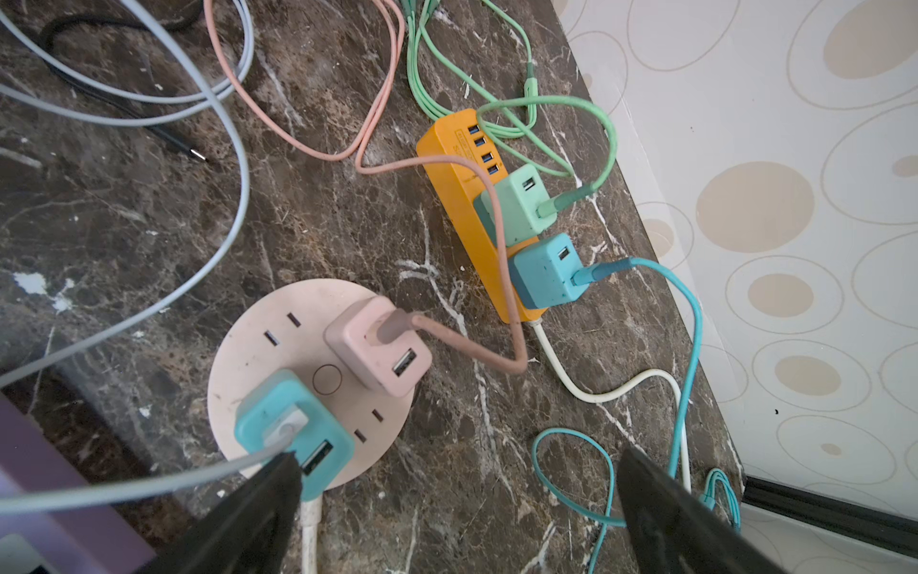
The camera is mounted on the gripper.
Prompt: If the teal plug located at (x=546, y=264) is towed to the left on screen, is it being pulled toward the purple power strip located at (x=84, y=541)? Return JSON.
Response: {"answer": "yes"}

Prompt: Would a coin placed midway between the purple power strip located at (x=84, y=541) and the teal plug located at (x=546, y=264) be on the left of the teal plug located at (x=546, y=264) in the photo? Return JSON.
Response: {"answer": "yes"}

